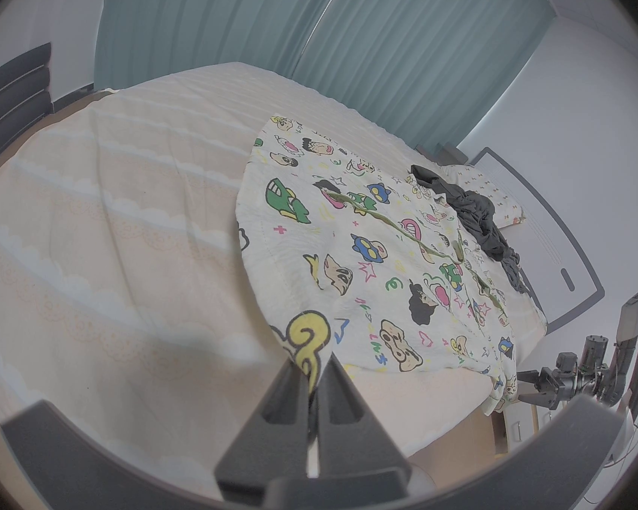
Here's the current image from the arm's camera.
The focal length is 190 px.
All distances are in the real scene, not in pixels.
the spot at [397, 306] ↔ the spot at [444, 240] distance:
26.4 cm
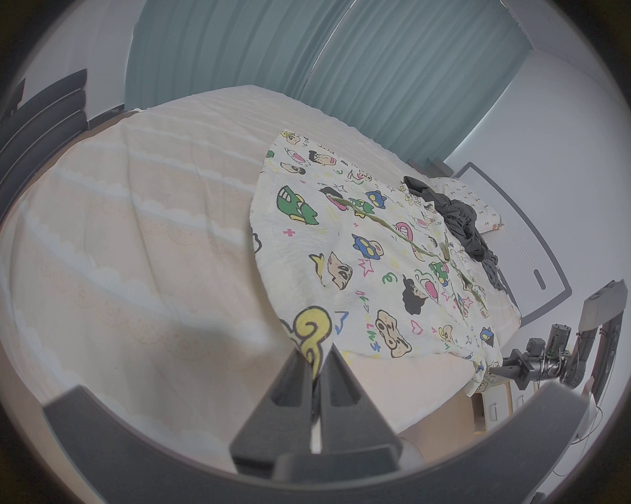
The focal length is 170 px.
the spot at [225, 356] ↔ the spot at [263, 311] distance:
4.0 cm
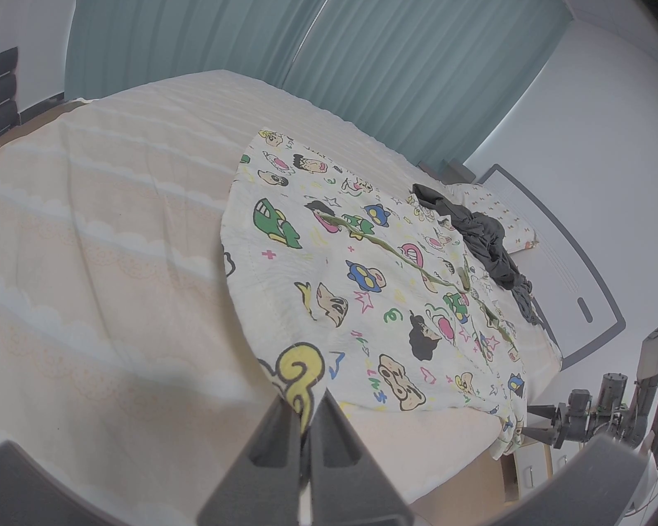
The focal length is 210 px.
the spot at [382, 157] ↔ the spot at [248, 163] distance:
73.3 cm
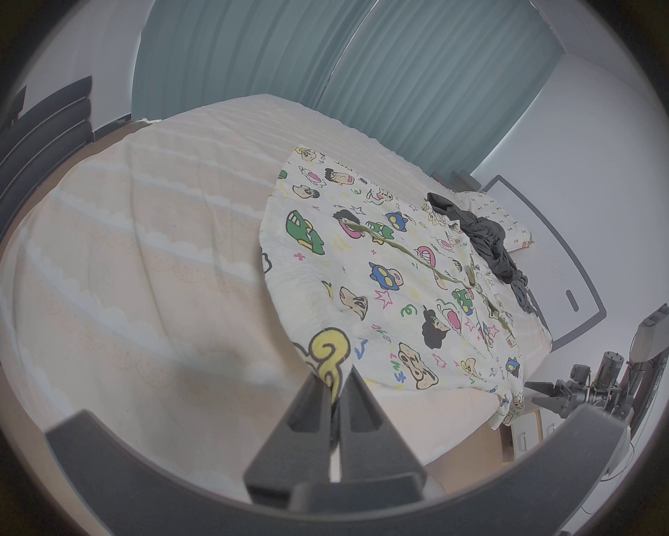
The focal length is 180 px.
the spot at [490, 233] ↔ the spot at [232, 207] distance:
83.0 cm
